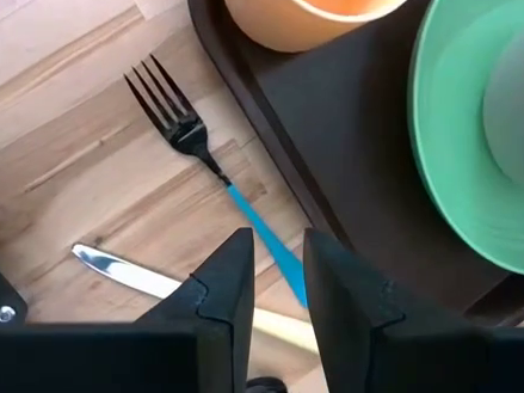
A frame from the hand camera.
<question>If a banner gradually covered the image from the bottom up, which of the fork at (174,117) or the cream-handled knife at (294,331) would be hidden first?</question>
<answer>the cream-handled knife</answer>
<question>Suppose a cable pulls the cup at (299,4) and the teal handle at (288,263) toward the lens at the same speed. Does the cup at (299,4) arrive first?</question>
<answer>yes</answer>
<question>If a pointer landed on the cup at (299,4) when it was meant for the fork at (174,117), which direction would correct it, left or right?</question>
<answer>left</answer>
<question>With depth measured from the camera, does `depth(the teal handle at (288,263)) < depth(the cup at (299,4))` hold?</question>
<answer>no</answer>
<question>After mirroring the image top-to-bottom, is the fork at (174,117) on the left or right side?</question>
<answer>left</answer>
